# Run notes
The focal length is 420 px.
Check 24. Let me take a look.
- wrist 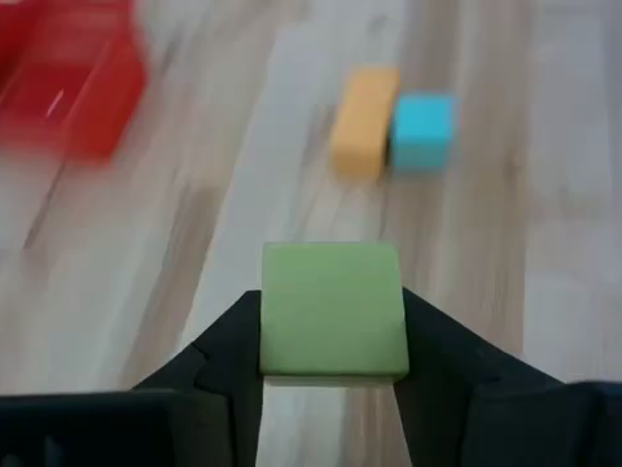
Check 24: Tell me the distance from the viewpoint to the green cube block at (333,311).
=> ~8.9 centimeters
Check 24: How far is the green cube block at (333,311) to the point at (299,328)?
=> ~0.8 centimeters
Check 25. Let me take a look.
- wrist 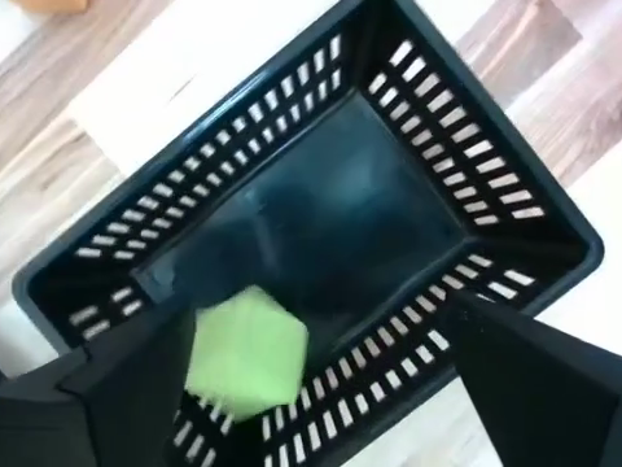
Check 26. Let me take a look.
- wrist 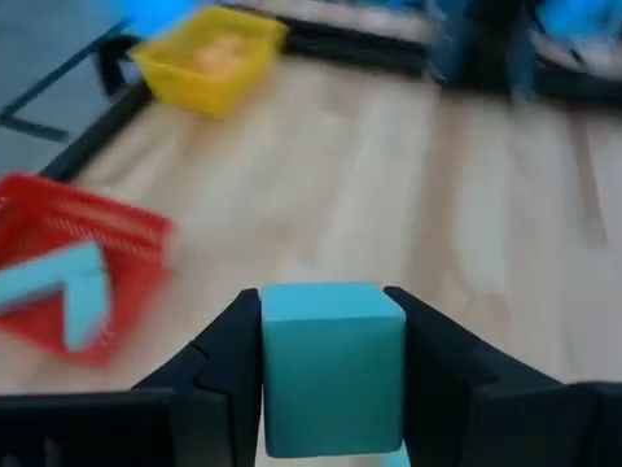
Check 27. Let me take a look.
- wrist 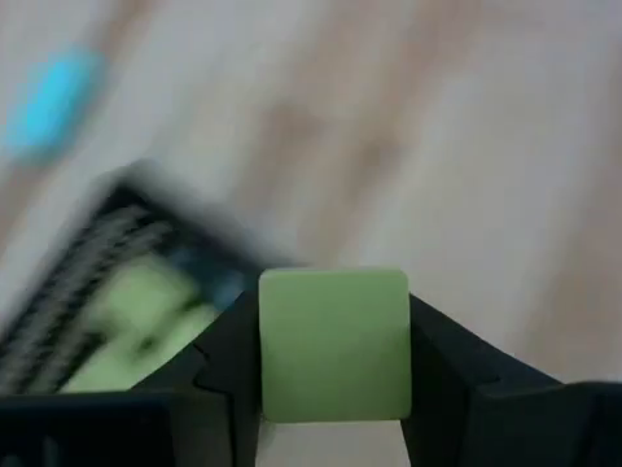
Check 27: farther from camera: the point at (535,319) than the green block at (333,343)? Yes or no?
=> yes
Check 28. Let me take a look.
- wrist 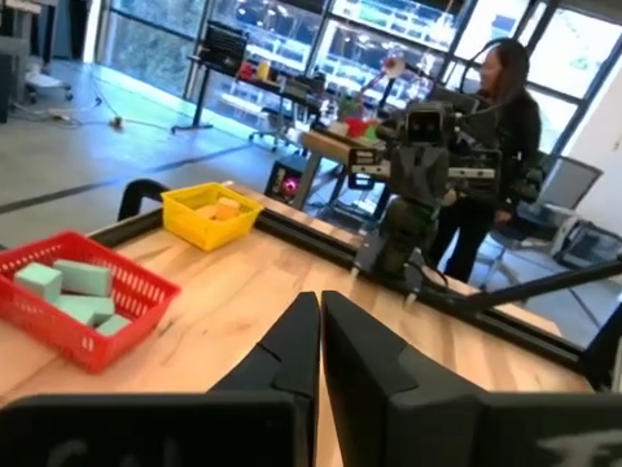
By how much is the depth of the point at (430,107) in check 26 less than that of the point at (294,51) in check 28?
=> 401.2 centimeters
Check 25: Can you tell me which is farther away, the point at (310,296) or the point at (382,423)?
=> the point at (310,296)
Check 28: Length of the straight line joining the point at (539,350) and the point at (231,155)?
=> ~397.6 centimeters
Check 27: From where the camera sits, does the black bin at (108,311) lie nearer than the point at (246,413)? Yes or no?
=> no
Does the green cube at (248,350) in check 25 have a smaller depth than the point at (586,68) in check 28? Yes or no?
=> yes
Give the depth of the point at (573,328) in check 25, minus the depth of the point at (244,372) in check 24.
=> 11.9 centimeters
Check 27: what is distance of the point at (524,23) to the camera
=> ~24.4 centimeters
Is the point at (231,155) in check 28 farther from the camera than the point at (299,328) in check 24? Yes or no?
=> yes
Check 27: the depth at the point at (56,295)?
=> ~18.1 centimeters
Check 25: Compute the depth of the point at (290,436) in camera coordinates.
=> ~15.2 centimeters
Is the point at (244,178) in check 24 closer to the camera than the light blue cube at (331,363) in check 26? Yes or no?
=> no
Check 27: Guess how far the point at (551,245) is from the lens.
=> ~21.5 centimeters
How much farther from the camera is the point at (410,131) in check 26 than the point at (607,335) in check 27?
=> 26.0 centimeters
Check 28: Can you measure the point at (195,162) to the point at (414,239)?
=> ~337.9 centimeters
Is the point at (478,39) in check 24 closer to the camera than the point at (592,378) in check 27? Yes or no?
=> no
